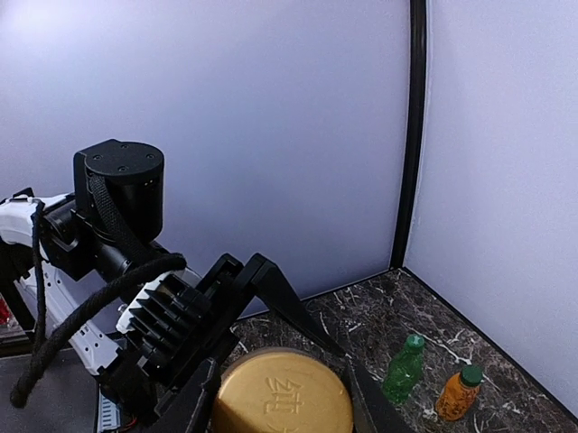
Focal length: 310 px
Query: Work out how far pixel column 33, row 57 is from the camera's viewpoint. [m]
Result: 0.361 metres
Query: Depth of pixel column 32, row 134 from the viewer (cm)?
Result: 41.3 centimetres
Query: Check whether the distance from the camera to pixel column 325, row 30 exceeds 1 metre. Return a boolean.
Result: false
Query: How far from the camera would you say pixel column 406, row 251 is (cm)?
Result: 86.4 centimetres
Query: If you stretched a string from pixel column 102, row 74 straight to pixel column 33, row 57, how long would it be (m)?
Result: 0.139 metres
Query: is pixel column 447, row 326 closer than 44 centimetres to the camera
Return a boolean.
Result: false
